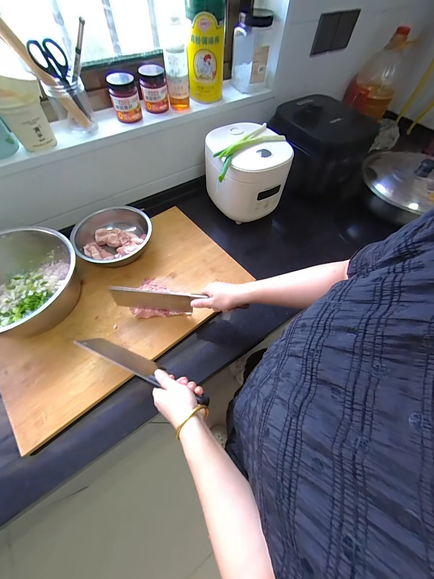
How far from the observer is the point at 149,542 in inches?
41.46

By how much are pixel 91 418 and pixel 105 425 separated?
0.03 meters

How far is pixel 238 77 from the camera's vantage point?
685mm

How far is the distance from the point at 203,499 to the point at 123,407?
0.26m

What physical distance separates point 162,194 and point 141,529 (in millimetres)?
1535

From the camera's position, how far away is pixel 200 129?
66.4cm

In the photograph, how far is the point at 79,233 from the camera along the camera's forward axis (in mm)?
632

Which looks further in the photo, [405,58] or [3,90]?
[405,58]

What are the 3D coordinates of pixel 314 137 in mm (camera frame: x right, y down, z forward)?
(284, -441, 653)

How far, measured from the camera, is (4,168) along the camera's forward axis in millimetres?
506

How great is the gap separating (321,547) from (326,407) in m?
0.08

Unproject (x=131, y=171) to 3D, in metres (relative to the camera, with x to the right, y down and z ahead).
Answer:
(-0.254, -0.353, 0.669)

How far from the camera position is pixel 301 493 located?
0.16m

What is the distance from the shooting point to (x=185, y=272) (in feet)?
2.04

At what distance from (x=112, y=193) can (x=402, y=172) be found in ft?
3.01

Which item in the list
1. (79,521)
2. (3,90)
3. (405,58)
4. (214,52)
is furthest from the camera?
(79,521)

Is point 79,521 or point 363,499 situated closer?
point 363,499

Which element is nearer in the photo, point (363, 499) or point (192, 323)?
point (363, 499)

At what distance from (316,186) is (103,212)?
2.276 feet

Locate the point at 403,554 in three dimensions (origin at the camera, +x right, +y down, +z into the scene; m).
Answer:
(0.096, 0.137, 0.116)

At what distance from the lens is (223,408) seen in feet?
3.63

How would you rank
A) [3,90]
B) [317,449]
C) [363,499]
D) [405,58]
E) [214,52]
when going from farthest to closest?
[405,58], [214,52], [3,90], [317,449], [363,499]

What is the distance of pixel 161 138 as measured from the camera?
638 mm
